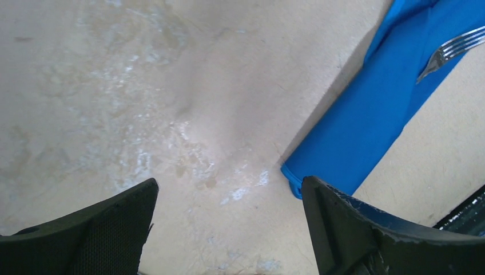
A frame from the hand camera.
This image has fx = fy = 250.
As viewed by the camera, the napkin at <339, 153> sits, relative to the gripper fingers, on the right.
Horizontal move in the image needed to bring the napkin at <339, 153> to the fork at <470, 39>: right.
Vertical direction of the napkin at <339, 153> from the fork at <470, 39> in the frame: down
